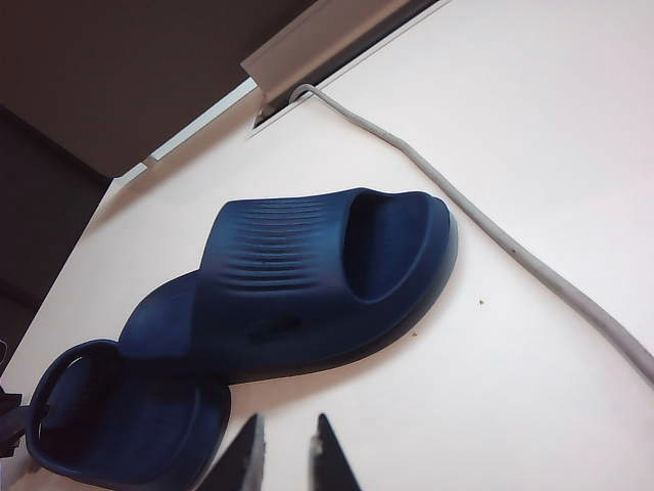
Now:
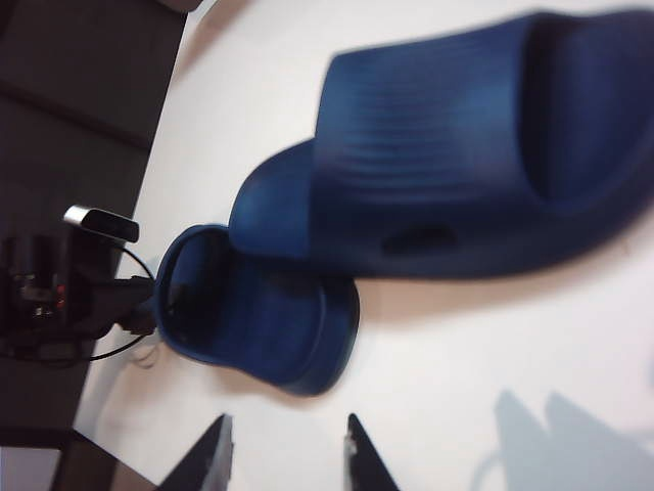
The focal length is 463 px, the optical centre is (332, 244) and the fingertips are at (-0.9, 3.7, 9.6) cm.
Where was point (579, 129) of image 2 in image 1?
[385, 258]
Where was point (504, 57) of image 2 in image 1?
[337, 209]
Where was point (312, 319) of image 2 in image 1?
[184, 420]
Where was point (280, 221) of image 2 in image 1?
[166, 331]
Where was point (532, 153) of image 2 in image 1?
[356, 271]
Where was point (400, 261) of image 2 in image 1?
[263, 349]
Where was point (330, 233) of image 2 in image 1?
[209, 329]
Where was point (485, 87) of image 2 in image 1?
[325, 225]
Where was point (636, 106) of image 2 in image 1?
[414, 243]
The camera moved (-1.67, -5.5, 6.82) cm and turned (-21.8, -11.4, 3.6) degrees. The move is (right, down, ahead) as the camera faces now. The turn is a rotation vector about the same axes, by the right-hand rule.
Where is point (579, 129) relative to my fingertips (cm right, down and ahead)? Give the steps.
Match in image 1: (385, 258)
Lens distortion: small
With the camera's turn undone = (385, 258) rotated by (21.8, 11.4, -3.6) degrees = (485, 64)
Disparity in x = 485 - 579 = -94 px
Pixels from centre = 485 - 332 = 153 px
Depth = (focal length * move right - pixels from centre * move ahead) / disparity = (463 * (-1.67) - 153 * 6.82) / (-94) = (-773.21 - 1043.46) / (-94) = -1816.67 / (-94) = 19.3 cm
Right of the camera = (x - centre x) * depth / focal length = (579 - 332) * 19.3 / 463 = 10.3 cm
Down from the camera = (y - centre y) * depth / focal length = (129 - 244) * 19.3 / 463 = -4.8 cm
From the fingertips = (right, down, depth) - fingertips = (10.3, -4.8, 19.3) - (-0.9, 3.7, 9.6) = (11.2, -8.5, 9.7) cm
Between the fingers? no
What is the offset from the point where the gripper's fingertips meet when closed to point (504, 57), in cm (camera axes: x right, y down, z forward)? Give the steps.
Match in image 1: (337, 209)
Lens distortion: small
With the camera's turn undone = (337, 209) rotated by (21.8, 11.4, -3.6) degrees = (429, 10)
Disparity in x = 429 - 504 = -75 px
Pixels from centre = 429 - 332 = 97 px
Depth = (focal length * move right - pixels from centre * move ahead) / disparity = (463 * (-1.67) - 97 * 6.82) / (-75) = (-773.21 - 661.54) / (-75) = -1434.75 / (-75) = 19.1 cm
Right of the camera: about 7.0 cm
Down from the camera: about -7.6 cm
From the fingertips = (right, down, depth) - fingertips = (7.0, -7.6, 19.1) - (-0.9, 3.7, 9.6) = (7.9, -11.3, 9.5) cm
Between the fingers? no
